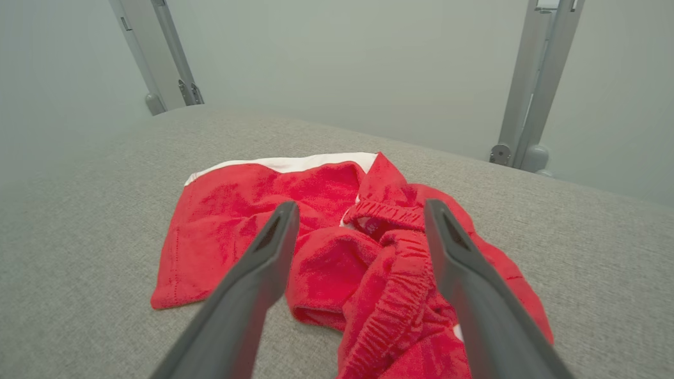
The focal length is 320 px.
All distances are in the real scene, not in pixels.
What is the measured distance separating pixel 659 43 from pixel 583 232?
376mm

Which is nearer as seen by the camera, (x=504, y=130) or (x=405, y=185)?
(x=405, y=185)

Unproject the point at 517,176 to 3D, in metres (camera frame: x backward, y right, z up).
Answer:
(-0.319, 0.188, 0.013)

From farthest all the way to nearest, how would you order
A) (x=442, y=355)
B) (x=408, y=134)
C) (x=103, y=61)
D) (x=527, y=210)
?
(x=103, y=61)
(x=408, y=134)
(x=527, y=210)
(x=442, y=355)

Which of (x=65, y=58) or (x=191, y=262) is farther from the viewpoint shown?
(x=65, y=58)

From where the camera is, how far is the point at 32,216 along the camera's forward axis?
32.9 centimetres

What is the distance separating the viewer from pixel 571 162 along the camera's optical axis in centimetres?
54.9

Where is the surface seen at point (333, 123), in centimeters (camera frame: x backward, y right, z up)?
(-80.0, -0.9, 16.9)

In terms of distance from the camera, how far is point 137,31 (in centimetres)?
90.4

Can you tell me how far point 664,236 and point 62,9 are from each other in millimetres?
1157

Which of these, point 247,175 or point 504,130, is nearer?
point 247,175

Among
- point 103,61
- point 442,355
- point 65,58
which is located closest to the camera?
point 442,355

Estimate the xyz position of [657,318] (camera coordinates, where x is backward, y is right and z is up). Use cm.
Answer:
(-17.5, 19.2, -7.8)

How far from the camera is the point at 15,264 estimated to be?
27.5 centimetres

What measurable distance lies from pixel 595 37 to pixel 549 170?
242 millimetres

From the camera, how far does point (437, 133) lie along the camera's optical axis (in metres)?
0.654

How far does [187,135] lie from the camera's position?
0.445m

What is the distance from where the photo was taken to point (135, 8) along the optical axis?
2.876 ft

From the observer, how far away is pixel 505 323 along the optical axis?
0.209ft

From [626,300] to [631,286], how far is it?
15 mm

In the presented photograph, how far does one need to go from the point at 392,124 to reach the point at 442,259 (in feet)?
2.132

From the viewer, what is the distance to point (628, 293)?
19.0 cm

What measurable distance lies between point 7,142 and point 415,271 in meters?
1.026
